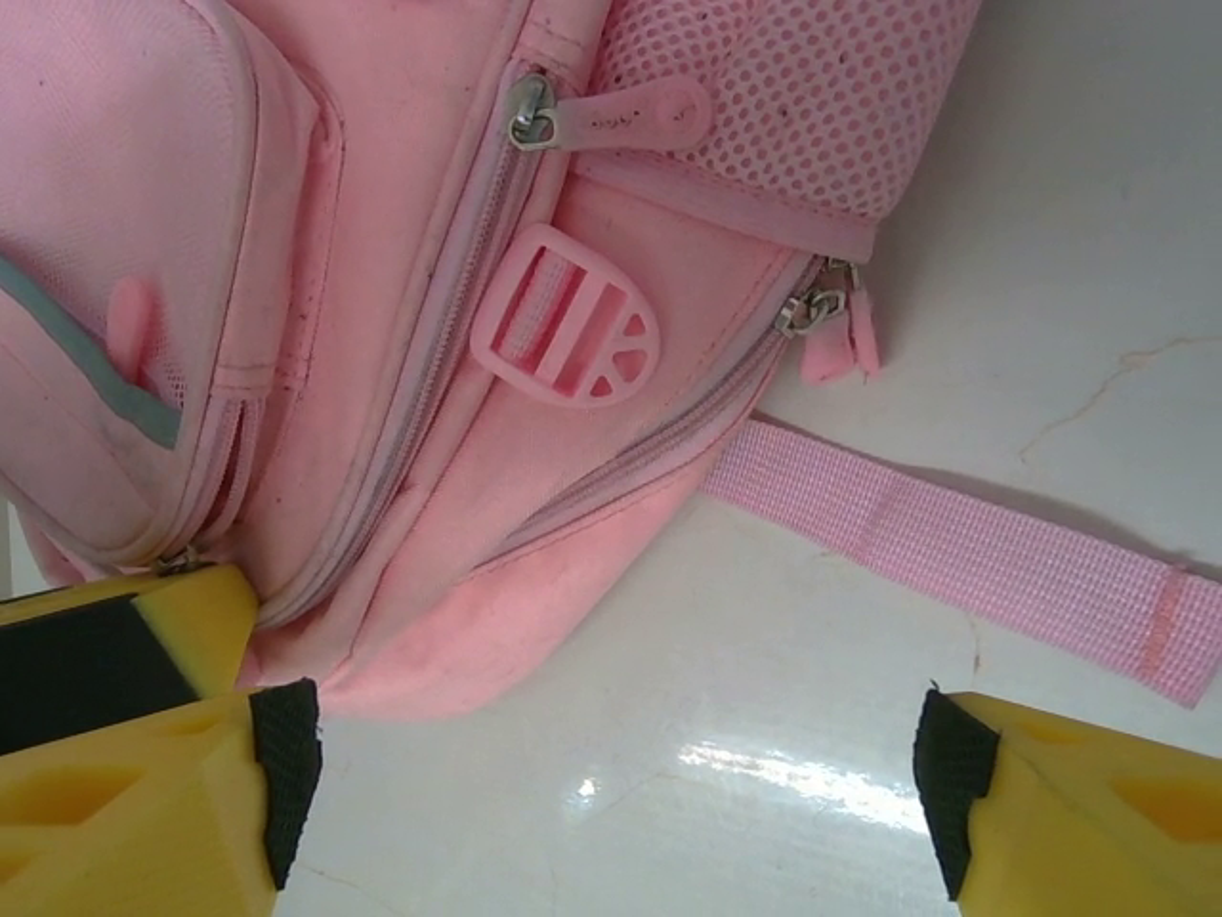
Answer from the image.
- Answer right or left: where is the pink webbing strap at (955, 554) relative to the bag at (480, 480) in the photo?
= right
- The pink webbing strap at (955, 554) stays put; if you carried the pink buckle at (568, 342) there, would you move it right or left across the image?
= right
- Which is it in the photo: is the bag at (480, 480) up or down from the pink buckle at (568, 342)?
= down
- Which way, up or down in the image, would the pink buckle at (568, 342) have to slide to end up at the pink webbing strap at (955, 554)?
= down
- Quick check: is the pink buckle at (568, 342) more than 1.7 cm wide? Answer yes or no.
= Yes
